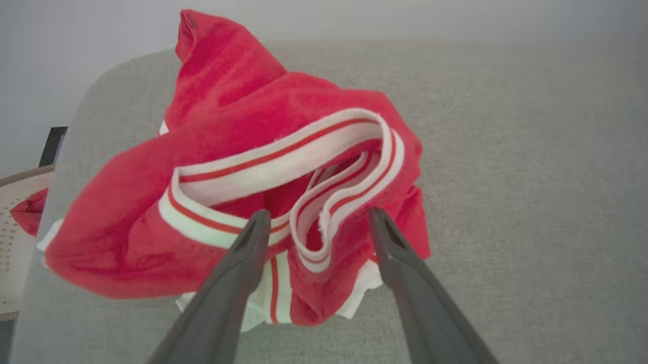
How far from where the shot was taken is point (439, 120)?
24.4cm

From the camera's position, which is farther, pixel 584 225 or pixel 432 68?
pixel 432 68

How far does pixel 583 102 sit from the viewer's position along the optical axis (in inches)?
10.38

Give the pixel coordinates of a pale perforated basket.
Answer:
(13, 242)

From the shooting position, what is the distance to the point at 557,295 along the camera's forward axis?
0.175 meters

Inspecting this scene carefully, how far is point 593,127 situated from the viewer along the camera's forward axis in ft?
0.805

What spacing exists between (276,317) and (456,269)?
0.435 ft

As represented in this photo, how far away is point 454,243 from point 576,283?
96 mm

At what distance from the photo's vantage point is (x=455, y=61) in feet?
0.925

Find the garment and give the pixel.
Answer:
(229, 117)

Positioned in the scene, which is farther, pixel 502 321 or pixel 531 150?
pixel 531 150

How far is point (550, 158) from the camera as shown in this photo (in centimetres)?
22.5

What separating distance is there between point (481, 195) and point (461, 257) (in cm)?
5.8

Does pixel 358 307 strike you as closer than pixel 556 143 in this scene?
Yes

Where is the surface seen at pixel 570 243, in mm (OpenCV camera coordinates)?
(198, 53, 190)

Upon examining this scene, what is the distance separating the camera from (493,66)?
0.280 metres

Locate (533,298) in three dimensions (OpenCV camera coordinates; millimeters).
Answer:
(153, 88, 174)

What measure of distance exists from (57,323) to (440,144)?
35.1 cm

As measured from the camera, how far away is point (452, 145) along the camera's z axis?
0.230 metres
